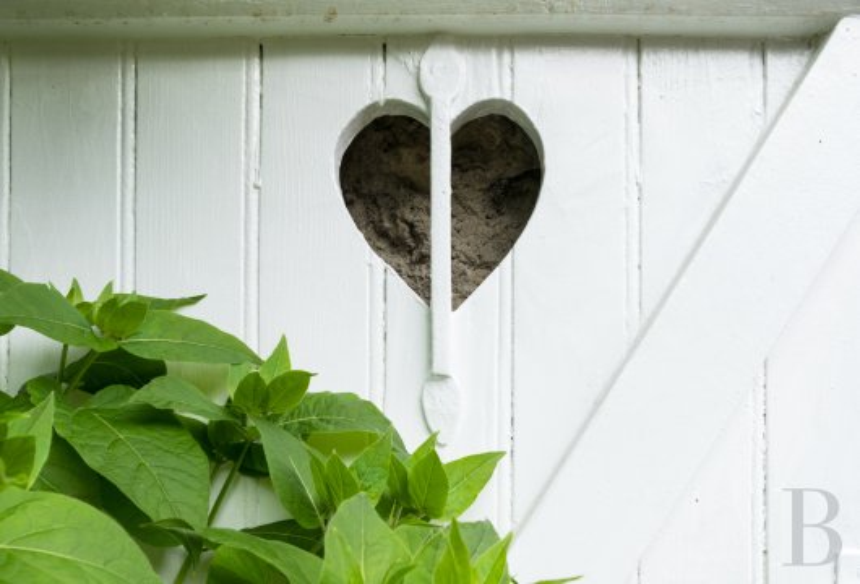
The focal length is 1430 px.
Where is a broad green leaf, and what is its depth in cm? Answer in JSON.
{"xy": [145, 459], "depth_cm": 93.5}
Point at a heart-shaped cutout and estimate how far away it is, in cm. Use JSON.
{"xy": [473, 205], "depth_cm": 109.8}
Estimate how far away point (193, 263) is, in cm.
105.6
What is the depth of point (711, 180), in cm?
104.3
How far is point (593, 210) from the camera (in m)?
1.043
